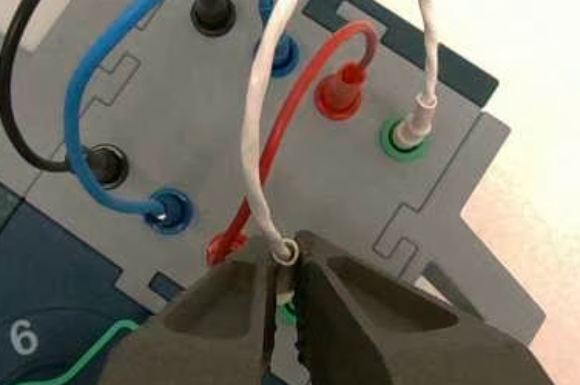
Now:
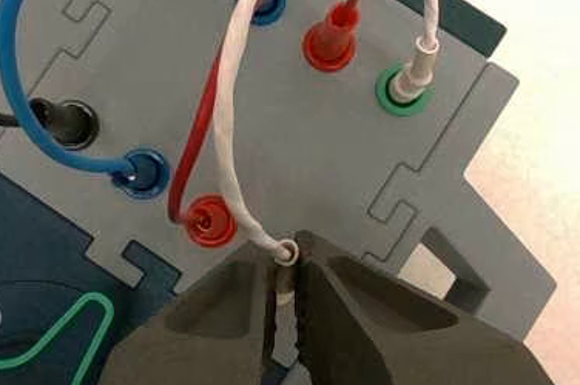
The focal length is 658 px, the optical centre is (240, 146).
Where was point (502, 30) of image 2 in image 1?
[494, 82]
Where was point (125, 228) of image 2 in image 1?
[152, 262]
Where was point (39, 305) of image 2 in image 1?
[72, 331]
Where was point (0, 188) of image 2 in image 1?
[38, 224]
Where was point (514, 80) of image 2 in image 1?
[506, 129]
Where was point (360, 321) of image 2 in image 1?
on the gripper
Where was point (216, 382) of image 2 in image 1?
on the gripper
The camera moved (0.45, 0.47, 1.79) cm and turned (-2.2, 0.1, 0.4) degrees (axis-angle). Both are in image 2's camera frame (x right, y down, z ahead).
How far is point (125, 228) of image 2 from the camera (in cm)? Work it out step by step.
Same point in image 1: (152, 262)
Lens distortion: small
Without the rotation = (152, 262) rotated by (2.2, -0.1, -0.4) degrees = (152, 237)
Parallax in x = 152 - 125 = 27 px
Pixels from centre = 152 - 240 = -88 px
Depth = (focal length · move right - pixels from centre · move ahead) / parallax = (658 · 0.45 - (-88) · 1.79) / 27 = (296.1 - (-157.52)) / 27 = 453.62 / 27 = 16.8 cm
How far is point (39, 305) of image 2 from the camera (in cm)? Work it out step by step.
Same point in image 1: (72, 331)
Lens distortion: small
Without the rotation = (72, 331) rotated by (2.2, -0.1, -0.4) degrees = (74, 305)
Parallax in x = 74 - 39 = 35 px
Pixels from centre = 74 - 240 = -166 px
Depth = (focal length · move right - pixels from centre · move ahead) / parallax = (658 · 0.45 - (-166) · 1.79) / 35 = (296.1 - (-297.14)) / 35 = 593.24 / 35 = 16.9 cm
